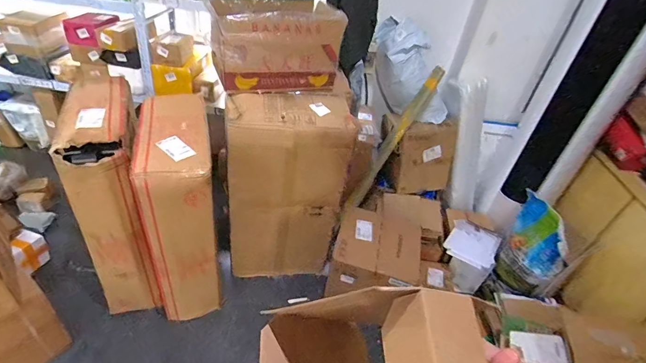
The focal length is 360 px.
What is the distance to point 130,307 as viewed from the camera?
133.4 cm

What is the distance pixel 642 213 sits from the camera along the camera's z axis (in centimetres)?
106.6

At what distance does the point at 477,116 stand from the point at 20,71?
83.81 inches

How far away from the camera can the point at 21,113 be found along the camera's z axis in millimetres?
1905

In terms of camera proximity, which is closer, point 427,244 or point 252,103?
point 252,103

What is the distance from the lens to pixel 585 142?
1.174 metres

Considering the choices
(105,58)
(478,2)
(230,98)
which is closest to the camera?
(230,98)

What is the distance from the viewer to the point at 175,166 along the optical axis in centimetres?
104.6

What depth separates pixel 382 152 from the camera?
1.603m

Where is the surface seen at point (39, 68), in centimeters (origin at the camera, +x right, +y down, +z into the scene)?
(-139.4, -55.6, 171.4)

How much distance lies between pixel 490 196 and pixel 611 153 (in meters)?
0.417

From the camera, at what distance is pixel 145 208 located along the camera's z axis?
101.8 centimetres

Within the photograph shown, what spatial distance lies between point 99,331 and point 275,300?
817mm

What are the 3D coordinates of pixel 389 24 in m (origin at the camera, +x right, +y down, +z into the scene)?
(0.274, -0.655, 1.528)

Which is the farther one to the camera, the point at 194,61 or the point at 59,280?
the point at 194,61

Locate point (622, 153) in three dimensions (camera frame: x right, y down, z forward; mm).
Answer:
(884, -82, 1103)

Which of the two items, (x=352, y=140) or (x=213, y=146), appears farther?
(x=213, y=146)

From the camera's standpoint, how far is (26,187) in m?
1.723

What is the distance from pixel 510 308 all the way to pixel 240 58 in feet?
4.181

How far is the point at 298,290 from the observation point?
1.599m

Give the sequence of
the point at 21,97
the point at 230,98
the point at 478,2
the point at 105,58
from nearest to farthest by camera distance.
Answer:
the point at 230,98, the point at 478,2, the point at 105,58, the point at 21,97

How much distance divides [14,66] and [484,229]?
7.532 feet

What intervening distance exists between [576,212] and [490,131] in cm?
41.4
